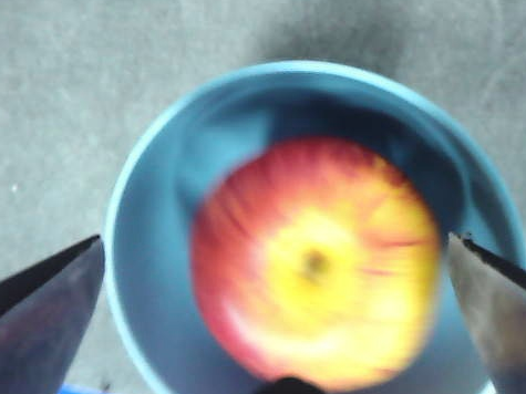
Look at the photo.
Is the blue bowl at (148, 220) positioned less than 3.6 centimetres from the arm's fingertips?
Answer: no
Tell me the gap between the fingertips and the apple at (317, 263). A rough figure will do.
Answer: approx. 1 centimetre
